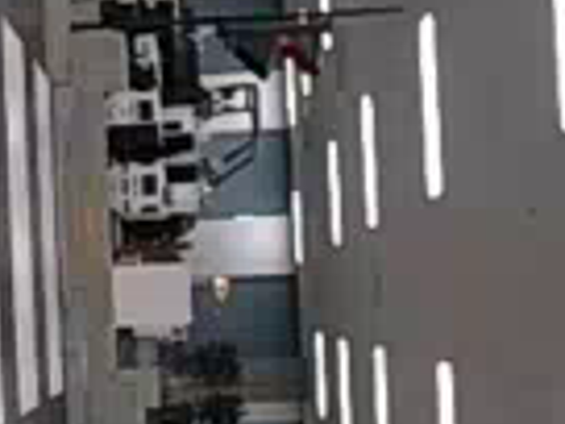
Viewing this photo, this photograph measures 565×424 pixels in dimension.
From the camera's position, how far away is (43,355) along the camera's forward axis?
5.545 metres

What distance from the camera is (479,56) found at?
566.8cm

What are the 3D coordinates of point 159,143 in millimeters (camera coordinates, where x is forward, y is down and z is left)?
(9414, -708, 1293)

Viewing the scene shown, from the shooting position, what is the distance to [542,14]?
4.697 meters

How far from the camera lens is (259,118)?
1307.5 cm

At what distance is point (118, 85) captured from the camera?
698.1 cm

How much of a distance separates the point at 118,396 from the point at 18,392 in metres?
2.013

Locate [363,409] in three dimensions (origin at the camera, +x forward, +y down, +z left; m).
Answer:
(9.764, 2.093, -0.812)

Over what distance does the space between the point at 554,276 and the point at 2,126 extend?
2862 millimetres

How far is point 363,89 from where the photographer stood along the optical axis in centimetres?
926.6

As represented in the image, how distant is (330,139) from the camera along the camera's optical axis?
11427 mm

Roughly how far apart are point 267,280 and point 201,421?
2.312m

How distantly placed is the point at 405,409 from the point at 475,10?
3530mm

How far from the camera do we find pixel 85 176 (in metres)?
7.344

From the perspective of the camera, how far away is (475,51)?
572.5 cm

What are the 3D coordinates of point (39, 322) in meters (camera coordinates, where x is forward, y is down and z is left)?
(5.411, 0.676, 1.503)
